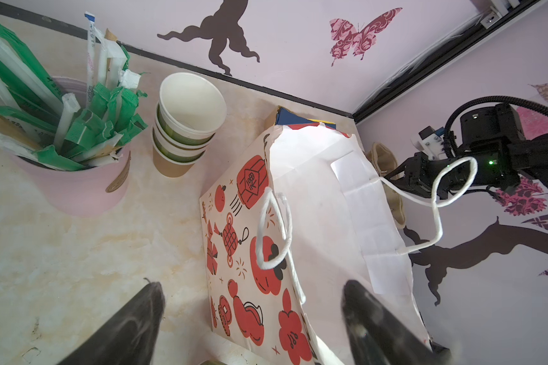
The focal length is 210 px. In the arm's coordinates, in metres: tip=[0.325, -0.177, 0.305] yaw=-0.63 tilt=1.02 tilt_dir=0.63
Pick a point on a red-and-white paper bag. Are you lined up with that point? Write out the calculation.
Red-and-white paper bag: at (249, 243)
Spot straight below the gripper: (161, 295)
Offset right in the image ≈ 0.067 m
Offset up in the image ≈ 0.050 m
Image right, in the arm's axes = (cos(yaw), sin(yaw)) = (cos(-0.63), sin(-0.63)) = (0.808, -0.589)
Image up, in the arm's axes = (-sin(yaw), cos(yaw)) = (0.589, 0.808)
Move = offset right * image right + offset up * image up = 0.067 * (0.808, -0.589) + 0.050 * (0.589, 0.808) = (0.084, 0.001) m
New position = tip + move = (0.325, -0.177) + (0.084, 0.001) = (0.409, -0.176) m
Distance to move = sqrt(0.084^2 + 0.001^2) = 0.084 m
Lined up (within 0.02 m)? 0.084 >= 0.02, so no
